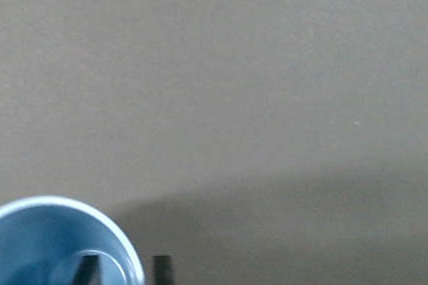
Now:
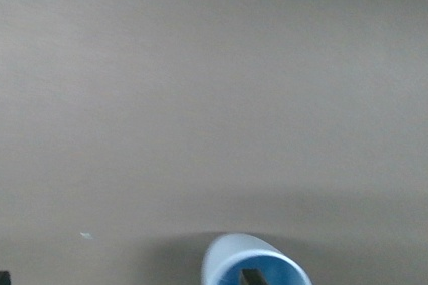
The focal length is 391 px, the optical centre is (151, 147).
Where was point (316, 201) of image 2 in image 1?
[192, 166]
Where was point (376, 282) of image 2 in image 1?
[311, 272]
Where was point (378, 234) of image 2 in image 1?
[296, 198]
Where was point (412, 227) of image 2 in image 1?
[344, 176]
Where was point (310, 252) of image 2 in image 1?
[201, 246]
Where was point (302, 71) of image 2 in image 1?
out of view
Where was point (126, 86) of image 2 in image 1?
out of view
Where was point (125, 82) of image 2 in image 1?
out of view
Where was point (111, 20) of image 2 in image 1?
out of view
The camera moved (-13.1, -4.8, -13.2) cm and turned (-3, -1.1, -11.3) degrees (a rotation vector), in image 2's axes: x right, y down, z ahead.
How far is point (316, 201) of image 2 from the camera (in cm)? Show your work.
In image 1: (192, 166)
Lens distortion: small
Without the rotation = (192, 166) rotated by (3, 1.1, 11.3) degrees = (197, 154)
Disparity in x = 197 - 316 = -119 px
Pixels from centre = 197 - 151 = 46 px
Depth = (focal length * move right - pixels from centre * move ahead) / disparity = (391 * (-13.1) - 46 * (-13.2)) / (-119) = (-5122.1 - (-607.2)) / (-119) = -4514.9 / (-119) = 37.9 cm
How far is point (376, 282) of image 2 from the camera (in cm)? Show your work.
In image 1: (311, 272)
Lens distortion: small
Without the rotation = (311, 272) rotated by (3, 1.1, 11.3) degrees = (292, 280)
Disparity in x = 292 - 376 = -84 px
Pixels from centre = 292 - 151 = 141 px
Depth = (focal length * move right - pixels from centre * move ahead) / disparity = (391 * (-13.1) - 141 * (-13.2)) / (-84) = (-5122.1 - (-1861.2)) / (-84) = -3260.9 / (-84) = 38.8 cm
